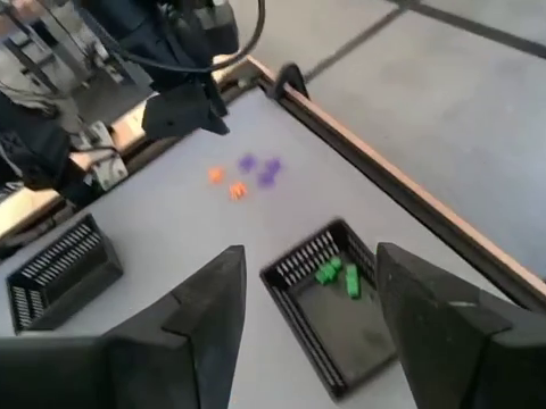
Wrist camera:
farther from camera: the spot at (x=275, y=265) or the spot at (x=97, y=53)?
[A] the spot at (x=275, y=265) [B] the spot at (x=97, y=53)
=> [B] the spot at (x=97, y=53)
The spot at (x=82, y=191) — depth?
[A] 38.2cm [B] 61.7cm [C] 23.7cm [D] 99.4cm
=> [B] 61.7cm
From where this photo was taken, how far away is the spot at (x=274, y=255)?
[A] 48.2cm [B] 30.2cm
=> [A] 48.2cm
Tell me whether the spot at (x=381, y=99) is closer to the camera than the spot at (x=465, y=276).
[A] No [B] Yes
=> [A] No
Say the depth of the spot at (x=183, y=123).
[A] 111.5cm [B] 38.0cm [C] 65.1cm [D] 190.8cm
=> [B] 38.0cm
How distant is the spot at (x=82, y=191) from the spot at (x=97, y=53)?
[A] 2020.6cm [B] 957.0cm [C] 214.7cm [D] 453.3cm
=> [C] 214.7cm
